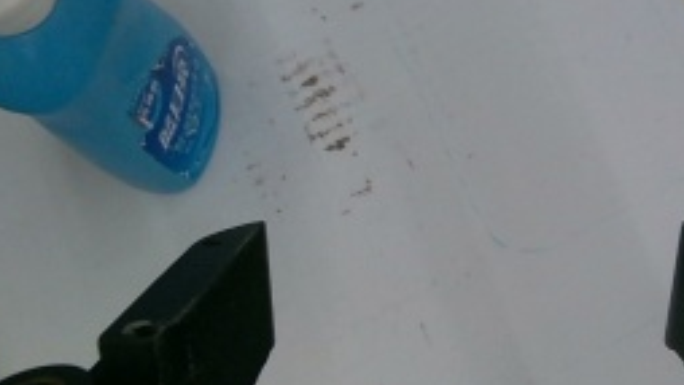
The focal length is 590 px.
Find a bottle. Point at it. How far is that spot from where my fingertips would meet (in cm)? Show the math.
Where the fingertips would meet: at (462, 260), depth ≈ 11.2 cm
Bottle: at (79, 57), depth ≈ 20.6 cm
Forward = object depth - fingertip depth = 20.6 - 11.2 = 9.4 cm
Right of the fingertips ≈ -12.8 cm
Down from the fingertips ≈ -6.6 cm
Total distance = √(forward² + right² + down²) = √(9.4² + (-12.8)² + (-6.6)²) = 17.2 cm
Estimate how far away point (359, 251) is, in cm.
36.5
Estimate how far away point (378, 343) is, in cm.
35.8
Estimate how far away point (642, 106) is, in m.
0.395
